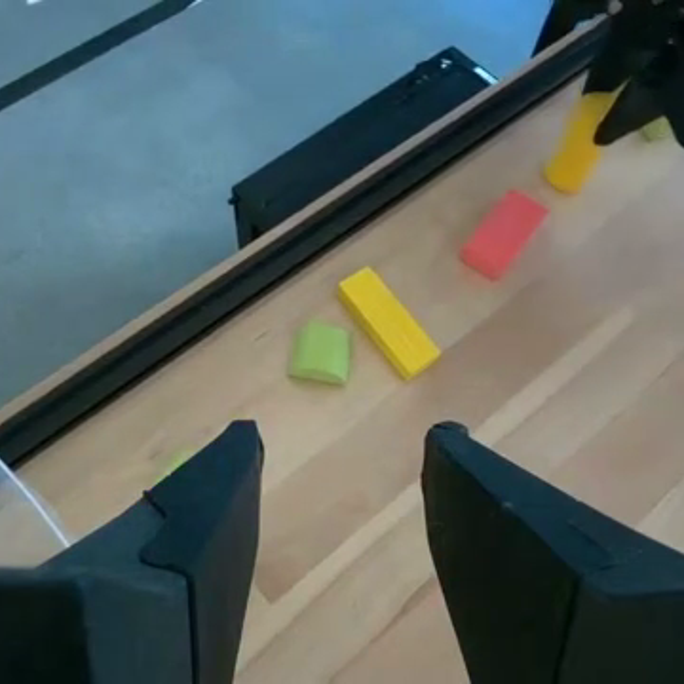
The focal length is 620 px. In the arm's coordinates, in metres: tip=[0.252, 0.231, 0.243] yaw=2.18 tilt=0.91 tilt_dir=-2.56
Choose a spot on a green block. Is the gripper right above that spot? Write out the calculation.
Green block: pixel (320, 352)
Going straight down, the gripper lands at: (290, 635)
Offset right in the image ~ 0.017 m
Offset up in the image ~ 0.149 m
Image right, in the arm's axes = (cos(yaw), sin(yaw)) = (cos(2.18), sin(2.18)) = (-0.572, 0.820)
Image up, in the arm's axes = (-sin(yaw), cos(yaw)) = (-0.820, -0.572)
Move = offset right * image right + offset up * image up = 0.017 * (-0.572, 0.820) + 0.149 * (-0.820, -0.572) = (-0.132, -0.071) m
Target = tip + move = (0.252, 0.231) + (-0.132, -0.071) = (0.120, 0.160) m
Length of the move = sqrt((-0.132)**2 + (-0.071)**2) = 0.150 m
Lined up (within 0.02 m)? 0.150 >= 0.02, so no
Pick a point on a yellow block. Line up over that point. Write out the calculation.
Yellow block: pixel (388, 320)
Going straight down, the gripper lands at: (290, 635)
Offset right in the image ~ 0.060 m
Offset up in the image ~ 0.172 m
Image right, in the arm's axes = (cos(yaw), sin(yaw)) = (cos(2.18), sin(2.18)) = (-0.572, 0.820)
Image up, in the arm's axes = (-sin(yaw), cos(yaw)) = (-0.820, -0.572)
Move = offset right * image right + offset up * image up = 0.060 * (-0.572, 0.820) + 0.172 * (-0.820, -0.572) = (-0.175, -0.049) m
Target = tip + move = (0.252, 0.231) + (-0.175, -0.049) = (0.077, 0.182) m
Length of the move = sqrt((-0.175)**2 + (-0.049)**2) = 0.182 m
Lined up already (within 0.02 m)? 0.182 >= 0.02, so no
